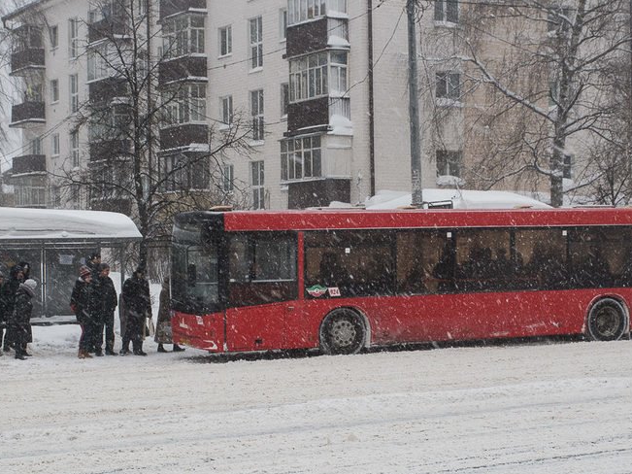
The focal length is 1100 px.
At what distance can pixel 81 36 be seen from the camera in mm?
51951

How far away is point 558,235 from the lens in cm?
2025

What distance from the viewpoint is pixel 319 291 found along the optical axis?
18486 mm

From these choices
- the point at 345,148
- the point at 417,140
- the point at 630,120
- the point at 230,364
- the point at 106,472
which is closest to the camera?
the point at 106,472

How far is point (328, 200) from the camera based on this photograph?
3812cm

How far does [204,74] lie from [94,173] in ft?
71.1

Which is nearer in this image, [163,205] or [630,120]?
[163,205]

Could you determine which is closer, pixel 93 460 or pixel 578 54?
pixel 93 460

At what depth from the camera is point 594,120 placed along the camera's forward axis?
1247 inches

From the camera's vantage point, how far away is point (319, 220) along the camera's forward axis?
18.7 metres

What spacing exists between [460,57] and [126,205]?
1177 centimetres

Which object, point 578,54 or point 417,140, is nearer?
point 417,140

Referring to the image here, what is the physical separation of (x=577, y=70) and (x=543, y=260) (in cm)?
1316

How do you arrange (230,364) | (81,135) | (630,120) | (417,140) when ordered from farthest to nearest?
(81,135) → (630,120) → (417,140) → (230,364)

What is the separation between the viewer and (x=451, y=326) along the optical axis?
19.4 m

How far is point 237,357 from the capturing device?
62.3 ft

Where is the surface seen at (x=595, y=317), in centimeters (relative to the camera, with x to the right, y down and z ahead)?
(522, 150, 2060)

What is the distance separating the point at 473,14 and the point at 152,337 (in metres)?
16.2

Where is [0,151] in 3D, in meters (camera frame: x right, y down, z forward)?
(-13.20, -3.59, 45.67)

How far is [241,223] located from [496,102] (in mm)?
16963

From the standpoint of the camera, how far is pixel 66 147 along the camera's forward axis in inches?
2171

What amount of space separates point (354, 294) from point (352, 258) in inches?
24.3

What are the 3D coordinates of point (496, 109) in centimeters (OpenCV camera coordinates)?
(567, -401, 3460)
